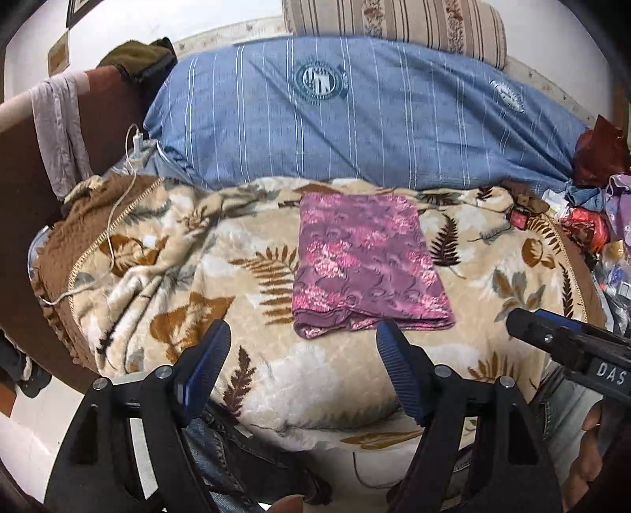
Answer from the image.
depth of the blue striped duvet at (355, 118)
Report lengths in cm.
52.1
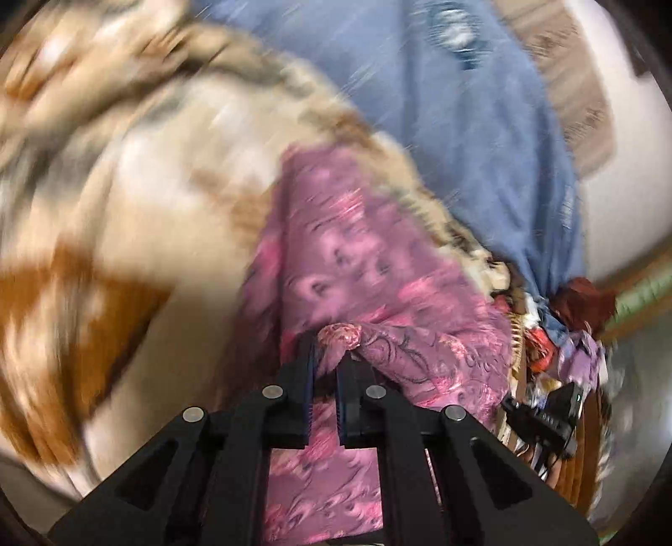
depth of the spot at pixel (500, 107)
Report lengths in cm.
33.7
